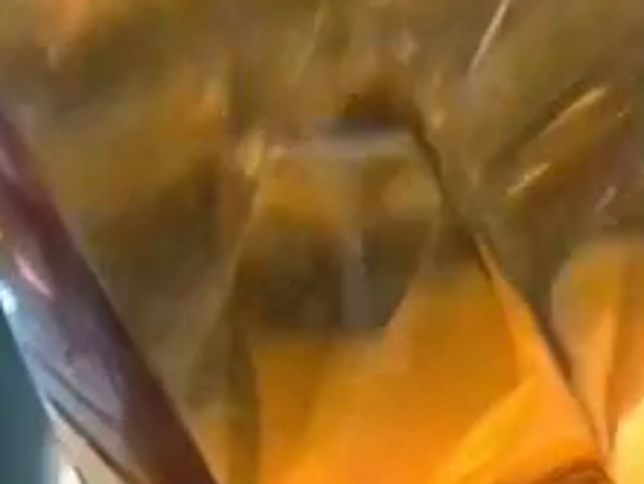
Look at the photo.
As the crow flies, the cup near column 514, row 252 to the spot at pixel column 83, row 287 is 0.03 metres.
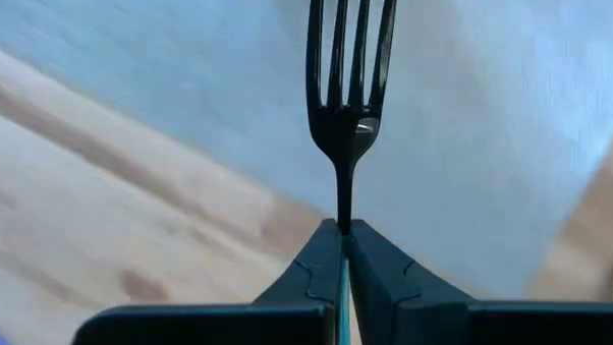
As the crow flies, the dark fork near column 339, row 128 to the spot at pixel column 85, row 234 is 0.22 metres.
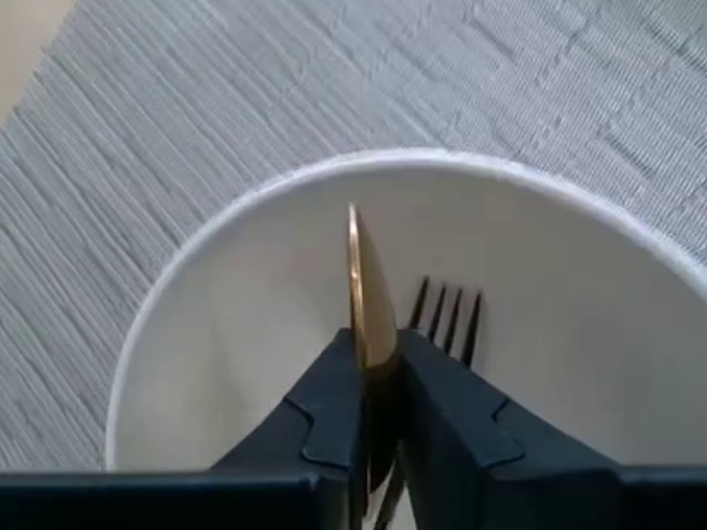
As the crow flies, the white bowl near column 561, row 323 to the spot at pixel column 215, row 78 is 0.15 metres.
